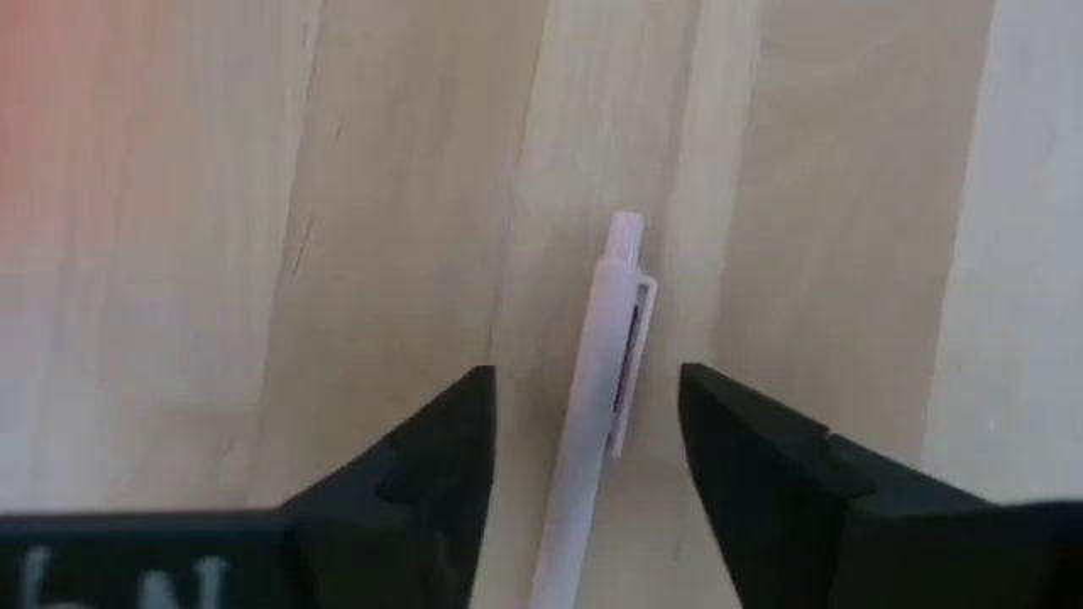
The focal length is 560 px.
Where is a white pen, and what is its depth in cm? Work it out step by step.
Location: (621, 288)
Endpoints: (567, 407), (626, 420)
Apparent size = √((626 − 567)² + (420 − 407)²) = 60 px
True size ≈ 1.3 cm
Distance = focal length × true size ÷ apparent size = 560 × 1.3 ÷ 60 = 12.1 cm
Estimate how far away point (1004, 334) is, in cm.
11.4
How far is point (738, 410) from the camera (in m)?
0.087
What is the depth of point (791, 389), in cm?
11.5
